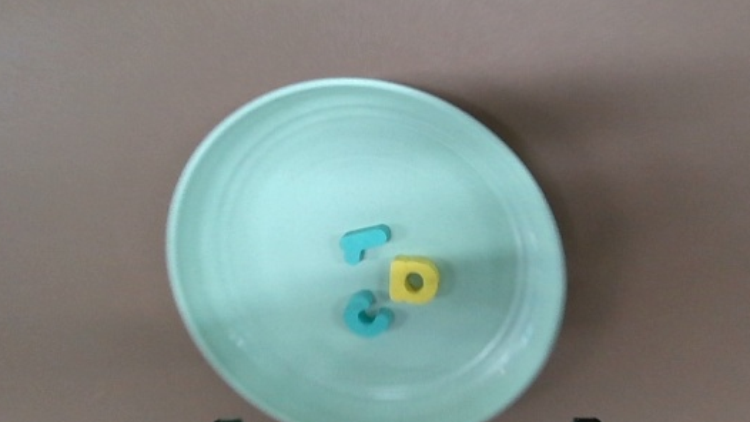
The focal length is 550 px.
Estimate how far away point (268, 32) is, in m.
0.260
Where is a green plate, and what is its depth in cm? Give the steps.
Position in the image: (255, 180)
Endpoints: (167, 263), (563, 263)
Apparent span = 563 − 167 = 396 px
Real span ≈ 19.5 cm
Depth = focal length × real span / apparent span = 550 × 19.5 / 396 = 27.1 cm
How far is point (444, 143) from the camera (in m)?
0.259
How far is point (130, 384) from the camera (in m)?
0.337
